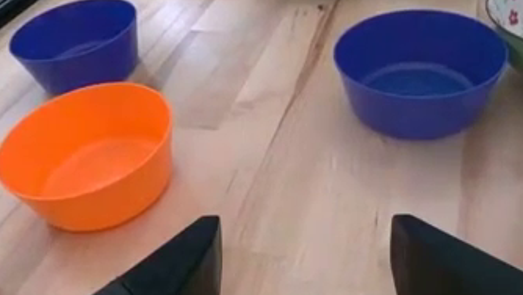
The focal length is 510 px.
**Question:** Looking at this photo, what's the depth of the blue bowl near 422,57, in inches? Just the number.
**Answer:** 16.7

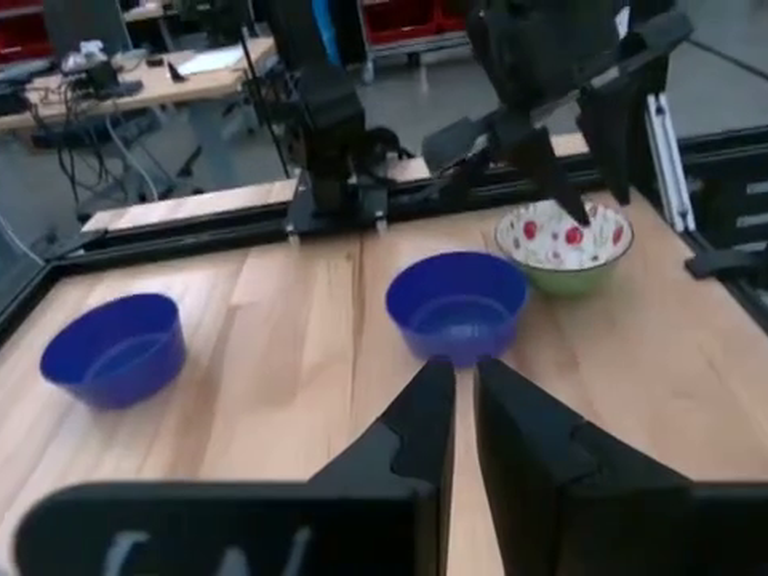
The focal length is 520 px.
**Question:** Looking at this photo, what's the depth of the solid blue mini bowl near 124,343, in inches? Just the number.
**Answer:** 20.1

